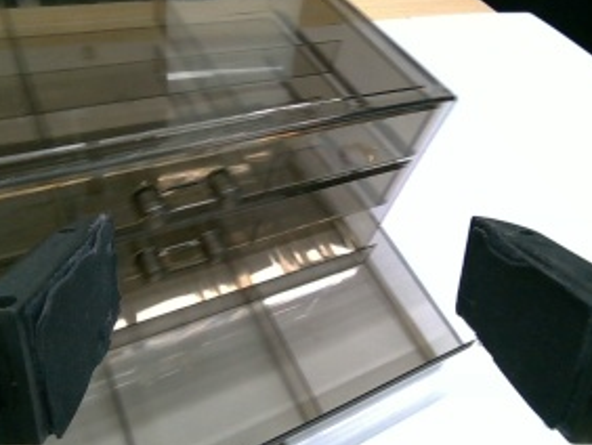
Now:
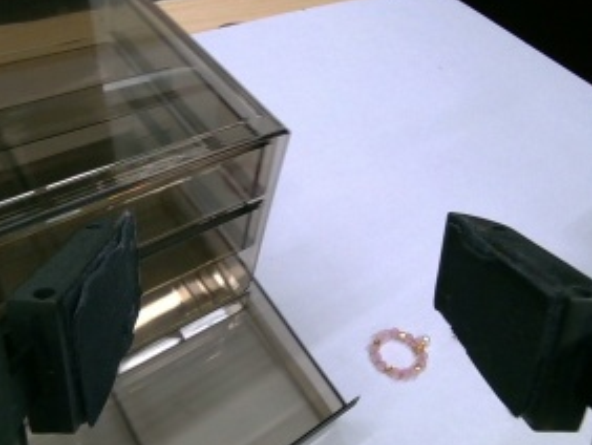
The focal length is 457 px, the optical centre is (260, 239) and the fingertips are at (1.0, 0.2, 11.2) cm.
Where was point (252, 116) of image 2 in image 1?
[424, 82]
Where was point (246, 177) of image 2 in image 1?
[398, 137]
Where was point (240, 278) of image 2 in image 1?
[366, 232]
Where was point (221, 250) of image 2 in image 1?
[350, 206]
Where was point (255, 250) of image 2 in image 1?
[385, 208]
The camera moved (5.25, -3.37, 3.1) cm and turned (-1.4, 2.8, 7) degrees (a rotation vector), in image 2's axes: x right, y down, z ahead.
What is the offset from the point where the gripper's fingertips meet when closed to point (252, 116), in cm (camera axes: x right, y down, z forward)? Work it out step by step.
Same point in image 1: (424, 82)
Lens distortion: small
Corrected for the turn = (424, 82) rotated by (1.4, -2.8, -7) degrees = (380, 54)
Parallax in x = 380 - 252 = 128 px
Pixels from centre = 380 - 260 = 120 px
Depth = (focal length · move right - pixels from centre · move ahead) / parallax = (457 · 5.25 - 120 · 3.1) / 128 = (2399.25 - 372) / 128 = 2027.25 / 128 = 15.8 cm
Right of the camera = (x - centre x) · depth / focal length = (252 - 260) · 15.8 / 457 = -0.3 cm
Down from the camera = (y - centre y) · depth / focal length = (116 - 239) · 15.8 / 457 = -4.3 cm
Offset = (right, down, depth) - fingertips = (-0.3, -4.3, 15.8) - (1.0, 0.2, 11.2) = (-1.3, -4.5, 4.6) cm
Would closing now pinch that exact spot? no
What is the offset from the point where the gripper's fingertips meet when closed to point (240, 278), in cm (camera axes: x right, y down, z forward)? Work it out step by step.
Same point in image 1: (366, 232)
Lens distortion: small
Corrected for the turn = (366, 232) rotated by (1.4, -2.8, -7) degrees = (341, 210)
Parallax in x = 341 - 240 = 101 px
Pixels from centre = 341 - 260 = 81 px
Depth = (focal length · move right - pixels from centre · move ahead) / parallax = (457 · 5.25 - 81 · 3.1) / 101 = (2399.25 - 251.1) / 101 = 2148.15 / 101 = 21.3 cm
Right of the camera = (x - centre x) · depth / focal length = (240 - 260) · 21.3 / 457 = -0.9 cm
Down from the camera = (y - centre y) · depth / focal length = (278 - 239) · 21.3 / 457 = 1.8 cm
Offset = (right, down, depth) - fingertips = (-0.9, 1.8, 21.3) - (1.0, 0.2, 11.2) = (-1.9, 1.6, 10.1) cm
Would closing now pinch that exact spot? no
